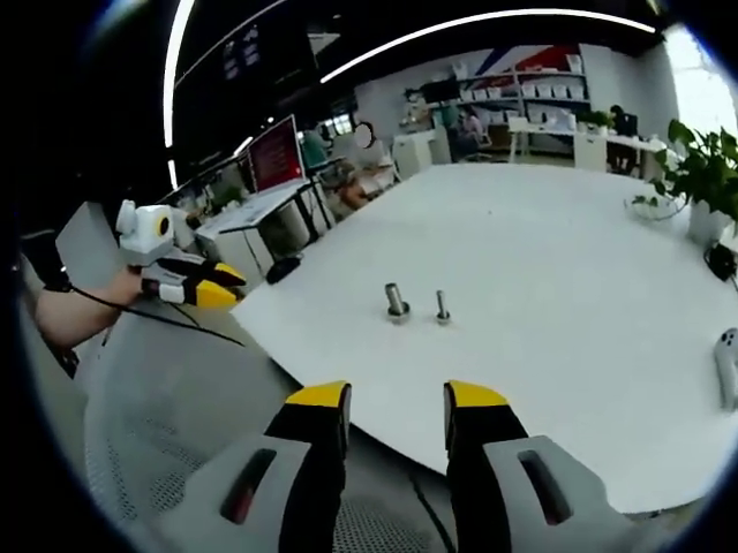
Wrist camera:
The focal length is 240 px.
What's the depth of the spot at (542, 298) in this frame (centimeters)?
33.0 cm.
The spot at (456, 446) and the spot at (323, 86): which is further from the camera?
The spot at (323, 86).
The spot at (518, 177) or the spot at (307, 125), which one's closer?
The spot at (518, 177).
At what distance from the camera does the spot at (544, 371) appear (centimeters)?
23.9 cm.
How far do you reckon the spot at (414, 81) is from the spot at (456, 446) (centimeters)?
599.5 cm.
